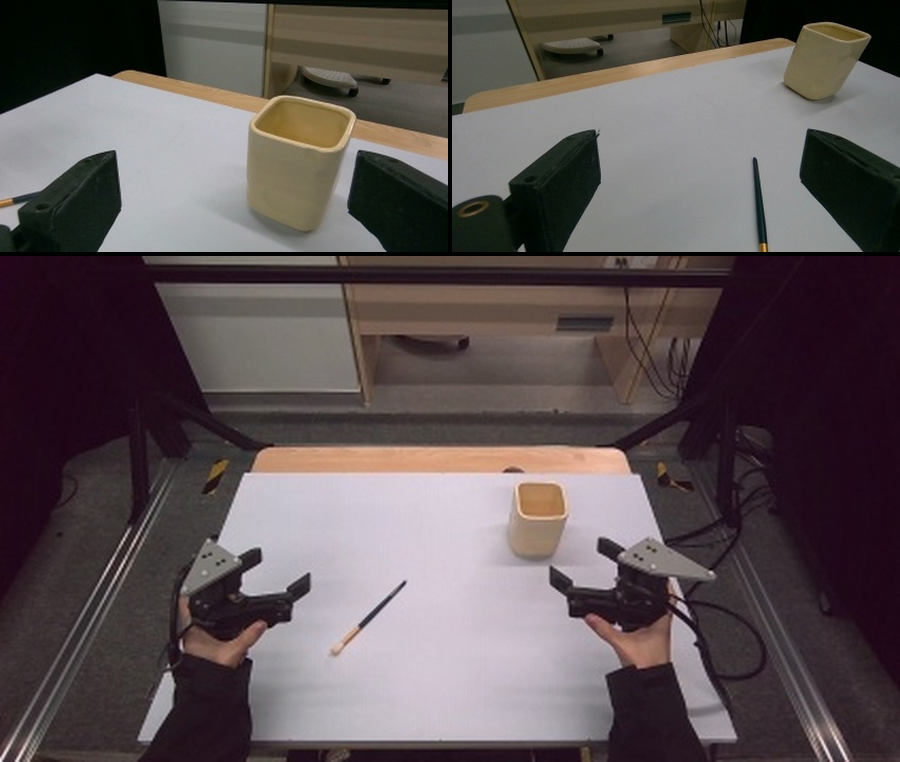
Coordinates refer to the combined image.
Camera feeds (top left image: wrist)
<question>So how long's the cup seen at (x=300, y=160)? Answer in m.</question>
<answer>Looks like 0.127 metres.</answer>
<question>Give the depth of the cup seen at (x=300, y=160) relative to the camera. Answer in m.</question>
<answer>Roughly 0.212 metres from the viewpoint.</answer>
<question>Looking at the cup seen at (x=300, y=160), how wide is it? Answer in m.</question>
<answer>0.079 metres</answer>
